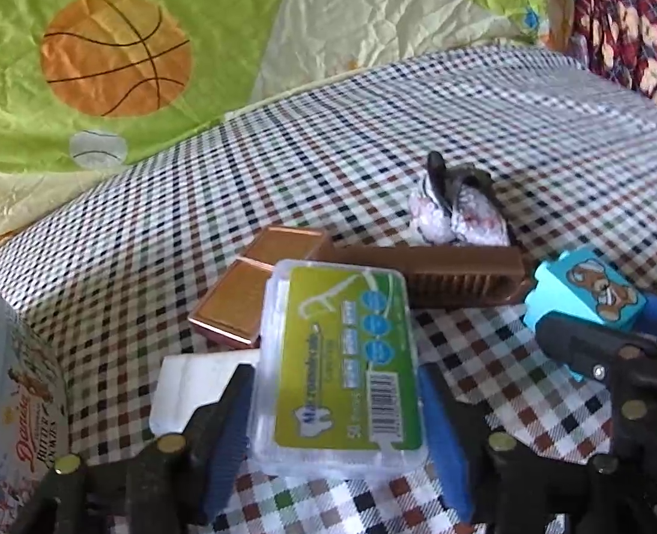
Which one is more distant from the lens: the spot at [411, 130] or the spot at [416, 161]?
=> The spot at [411, 130].
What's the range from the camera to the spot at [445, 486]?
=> Approx. 7.7 cm.
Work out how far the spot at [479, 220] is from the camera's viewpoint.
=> Approx. 15.6 cm.
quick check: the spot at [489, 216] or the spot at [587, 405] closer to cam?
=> The spot at [587, 405].
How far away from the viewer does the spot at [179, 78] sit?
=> Approx. 33.6 cm.
